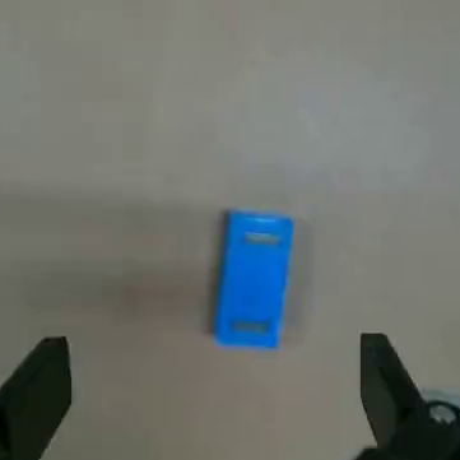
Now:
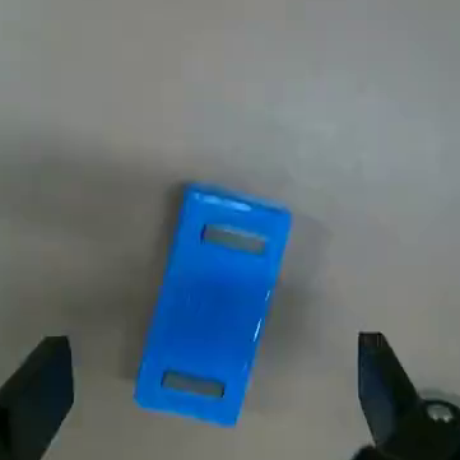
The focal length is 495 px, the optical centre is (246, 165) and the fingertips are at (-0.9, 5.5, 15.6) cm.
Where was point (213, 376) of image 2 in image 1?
[260, 320]
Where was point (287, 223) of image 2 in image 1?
[292, 228]
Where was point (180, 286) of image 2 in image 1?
[233, 272]
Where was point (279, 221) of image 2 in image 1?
[287, 227]
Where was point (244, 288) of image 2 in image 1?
[271, 267]
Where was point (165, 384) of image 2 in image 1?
[232, 328]
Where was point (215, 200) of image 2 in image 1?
[247, 218]
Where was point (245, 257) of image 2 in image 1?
[269, 249]
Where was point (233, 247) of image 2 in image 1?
[262, 243]
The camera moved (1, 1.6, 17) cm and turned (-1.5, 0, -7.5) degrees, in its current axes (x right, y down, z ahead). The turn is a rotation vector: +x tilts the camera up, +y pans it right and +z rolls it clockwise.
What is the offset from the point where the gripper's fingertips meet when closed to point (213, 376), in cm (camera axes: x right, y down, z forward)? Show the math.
Match in image 1: (260, 320)
Lens distortion: small
With the camera's turn undone = (260, 320) rotated by (1.5, 0, 7.5) degrees = (241, 306)
Parallax in y = 306 - 376 = -70 px
Pixels from centre = 306 - 165 = 141 px
Depth = (focal length * move down - pixels from centre * move ahead) / parallax = (495 * 1.6 - 141 * 17) / (-70) = (792 - 2397) / (-70) = -1605 / (-70) = 22.9 cm
Right of the camera = (x - centre x) * depth / focal length = (213 - 246) * 22.9 / 495 = -1.5 cm
Down from the camera = (y - centre y) * depth / focal length = (376 - 165) * 22.9 / 495 = 9.8 cm
From the fingertips = (right, down, depth) - fingertips = (-1.5, 9.8, 22.9) - (-0.9, 5.5, 15.6) = (-0.6, 4.3, 7.3) cm
Between the fingers? no
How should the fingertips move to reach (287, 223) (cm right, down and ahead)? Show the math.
Match in image 1: (292, 228)
Lens distortion: small
With the camera's turn undone = (292, 228) rotated by (1.5, 0, 7.5) degrees = (284, 220)
Parallax in x = 284 - 287 = -3 px, too small to triangulate
Depth by eye ~ 23.0 cm
Right of the camera = (x - centre x) * depth / focal length = (287 - 246) * 23.0 / 495 = 1.9 cm
Down from the camera = (y - centre y) * depth / focal length = (223 - 165) * 23.0 / 495 = 2.7 cm
From the fingertips = (right, down, depth) - fingertips = (1.9, 2.7, 23.0) - (-0.9, 5.5, 15.6) = (2.8, -2.8, 7.4) cm
Between the fingers? no
